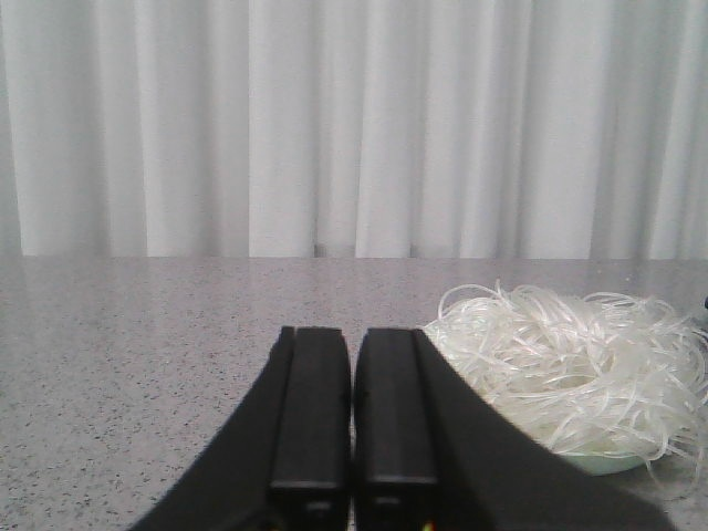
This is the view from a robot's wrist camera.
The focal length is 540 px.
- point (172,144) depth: 69.5 centimetres
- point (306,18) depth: 67.0 centimetres
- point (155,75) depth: 66.9 centimetres
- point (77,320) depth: 49.1 centimetres
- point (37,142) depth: 69.0 centimetres
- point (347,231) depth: 74.3 centimetres
